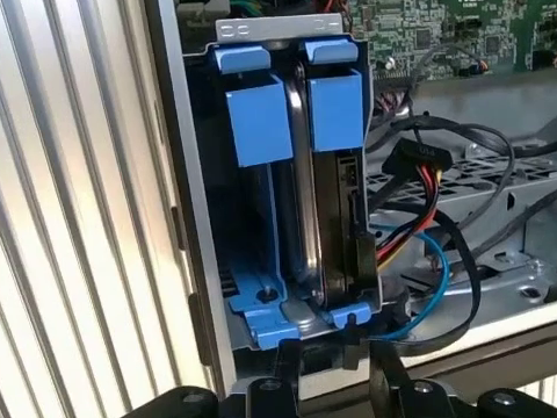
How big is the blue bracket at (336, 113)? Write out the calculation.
True size ~ 2.6 cm
Edges: (334, 77), (339, 148)
Size in pixels = sqrt((339 - 334)**2 + (148 - 77)**2) = 71 px
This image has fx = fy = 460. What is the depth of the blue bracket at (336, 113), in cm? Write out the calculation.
Distance = focal length * true size / size in pixels = 460 * 2.6 / 71 = 16.8 cm
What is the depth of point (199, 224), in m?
0.151
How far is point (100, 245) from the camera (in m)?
0.317
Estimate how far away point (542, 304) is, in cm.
21.5
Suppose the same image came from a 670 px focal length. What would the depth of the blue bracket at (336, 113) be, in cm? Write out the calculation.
Distance = focal length * true size / size in pixels = 670 * 2.6 / 71 = 24.5 cm
